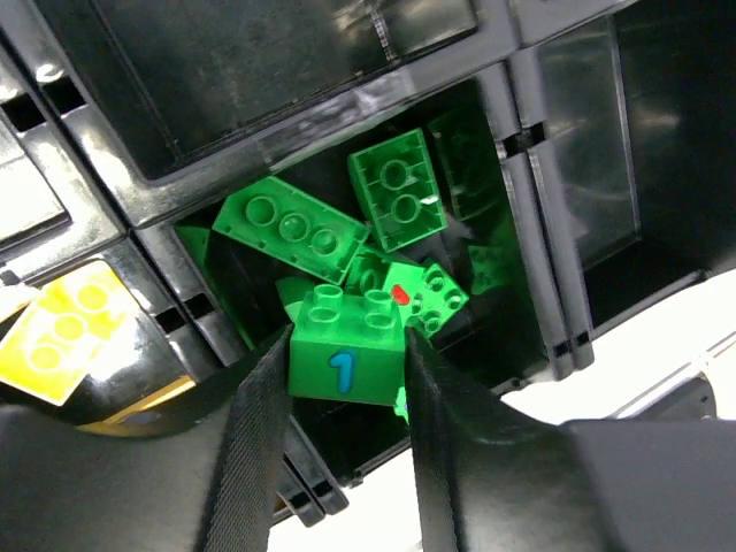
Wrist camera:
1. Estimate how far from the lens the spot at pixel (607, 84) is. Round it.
23 cm
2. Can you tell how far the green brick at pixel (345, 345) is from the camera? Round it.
13 cm
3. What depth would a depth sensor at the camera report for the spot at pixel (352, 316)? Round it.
14 cm
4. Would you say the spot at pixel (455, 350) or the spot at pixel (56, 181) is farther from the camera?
the spot at pixel (455, 350)
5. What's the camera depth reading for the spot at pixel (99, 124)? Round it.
11 cm
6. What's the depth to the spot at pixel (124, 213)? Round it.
12 cm
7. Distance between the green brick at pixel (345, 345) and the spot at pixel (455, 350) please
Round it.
13 cm
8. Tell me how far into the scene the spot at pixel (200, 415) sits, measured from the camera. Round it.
8 cm
